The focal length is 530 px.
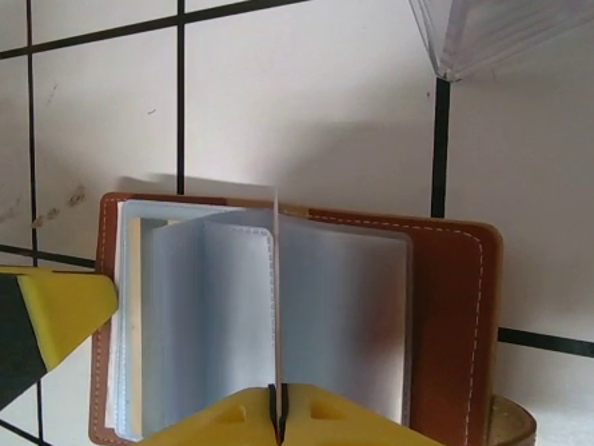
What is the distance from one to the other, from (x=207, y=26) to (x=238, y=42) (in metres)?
0.02

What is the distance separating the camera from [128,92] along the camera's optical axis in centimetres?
21.5

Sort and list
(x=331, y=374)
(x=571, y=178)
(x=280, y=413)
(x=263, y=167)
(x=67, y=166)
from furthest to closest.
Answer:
(x=67, y=166)
(x=263, y=167)
(x=331, y=374)
(x=571, y=178)
(x=280, y=413)

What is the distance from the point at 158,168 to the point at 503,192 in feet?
0.42

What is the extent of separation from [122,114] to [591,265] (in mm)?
178

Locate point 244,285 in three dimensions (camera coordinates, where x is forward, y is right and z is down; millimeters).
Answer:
(176, -18, 21)

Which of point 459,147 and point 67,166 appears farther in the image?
point 67,166

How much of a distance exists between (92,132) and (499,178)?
0.556ft

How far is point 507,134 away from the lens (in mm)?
142

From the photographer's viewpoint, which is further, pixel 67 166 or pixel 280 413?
pixel 67 166

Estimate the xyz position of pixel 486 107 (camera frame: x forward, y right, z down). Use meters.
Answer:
(0.144, 0.051, -0.031)

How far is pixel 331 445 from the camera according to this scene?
0.07 metres

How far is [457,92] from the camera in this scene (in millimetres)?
148

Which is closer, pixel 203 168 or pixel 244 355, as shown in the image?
pixel 244 355

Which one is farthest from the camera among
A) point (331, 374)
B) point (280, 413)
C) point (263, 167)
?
point (263, 167)

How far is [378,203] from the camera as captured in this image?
0.531 feet

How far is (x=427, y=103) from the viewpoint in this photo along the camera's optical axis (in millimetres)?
152

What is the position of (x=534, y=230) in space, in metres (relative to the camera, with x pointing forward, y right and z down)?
(0.140, 0.062, 0.002)

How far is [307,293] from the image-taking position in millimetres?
161

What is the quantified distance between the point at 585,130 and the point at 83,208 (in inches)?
7.78

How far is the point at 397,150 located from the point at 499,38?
40 mm

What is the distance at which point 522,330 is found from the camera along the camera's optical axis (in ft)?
0.47

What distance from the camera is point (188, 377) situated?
185mm
